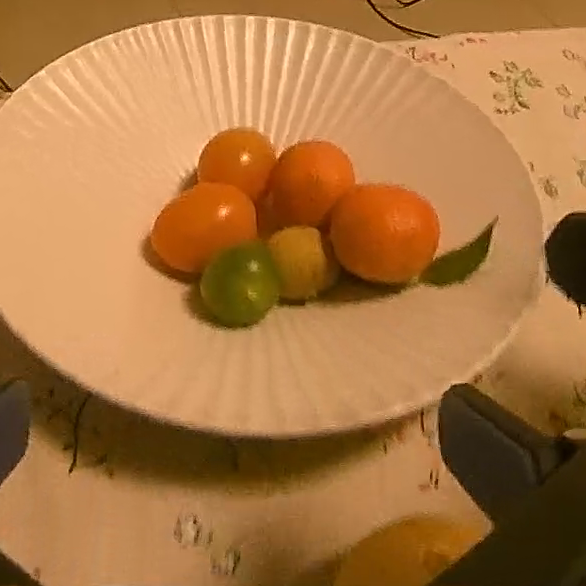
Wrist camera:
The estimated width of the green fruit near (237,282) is 2.7 cm.
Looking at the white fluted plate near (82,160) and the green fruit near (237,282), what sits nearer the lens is the green fruit.
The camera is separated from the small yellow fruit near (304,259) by 26.0 cm.
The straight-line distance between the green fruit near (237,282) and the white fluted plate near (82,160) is 9.0 cm.
